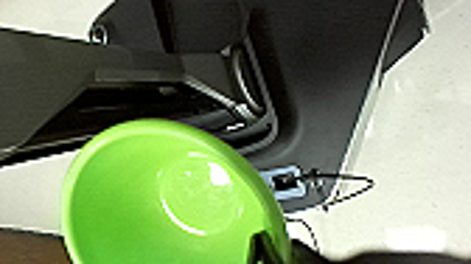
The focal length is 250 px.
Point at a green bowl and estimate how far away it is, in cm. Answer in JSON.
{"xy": [169, 198], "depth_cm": 17.5}
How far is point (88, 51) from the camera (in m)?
0.200
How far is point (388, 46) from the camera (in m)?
0.354
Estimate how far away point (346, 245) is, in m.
0.743
